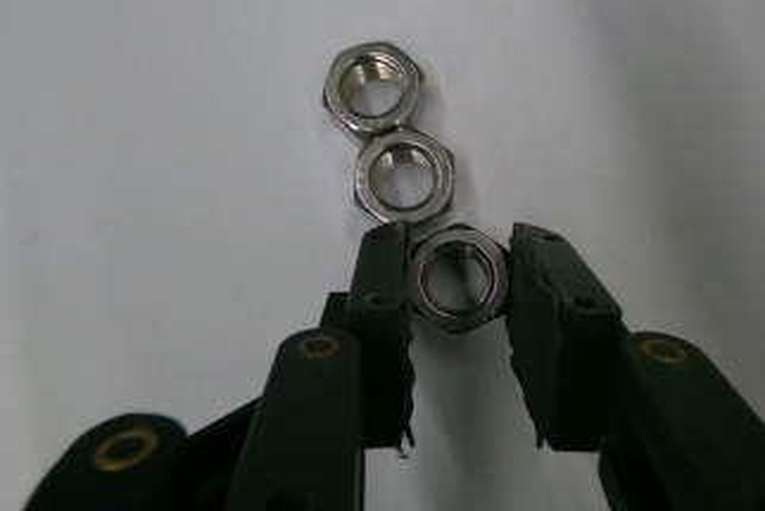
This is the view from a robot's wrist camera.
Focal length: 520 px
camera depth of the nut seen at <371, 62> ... 11.8 cm
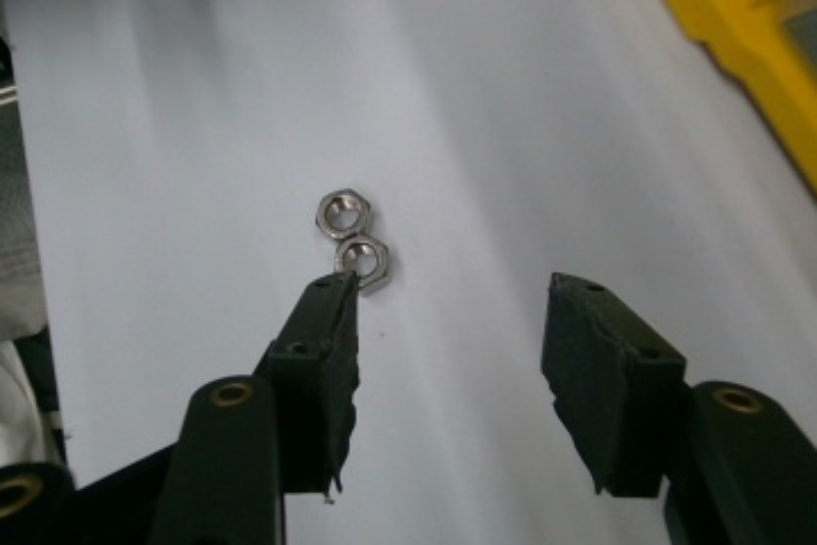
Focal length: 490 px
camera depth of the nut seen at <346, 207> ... 21.0 cm
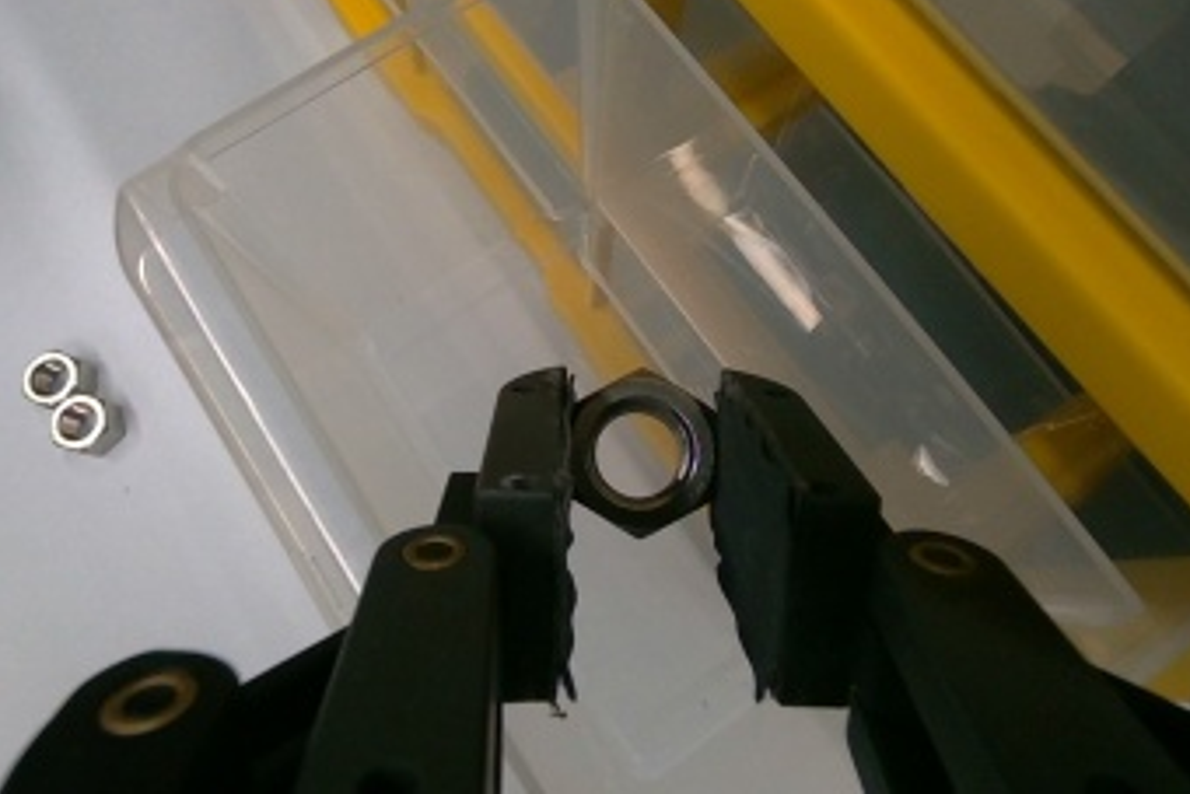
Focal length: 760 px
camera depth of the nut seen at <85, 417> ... 28.8 cm
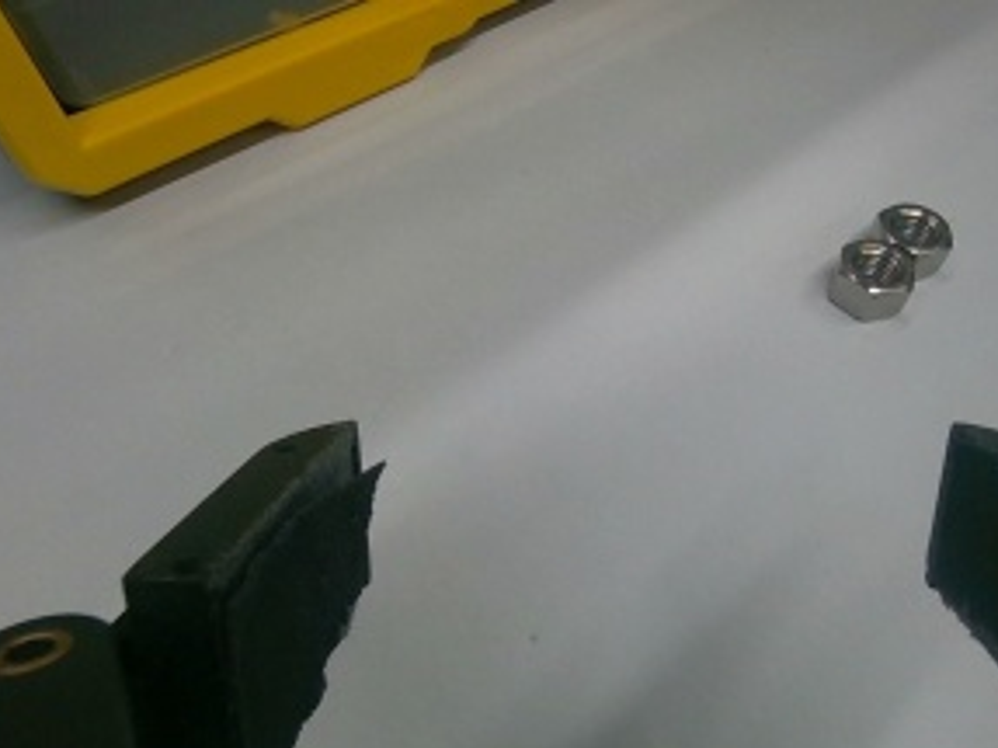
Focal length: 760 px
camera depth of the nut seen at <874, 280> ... 21.5 cm
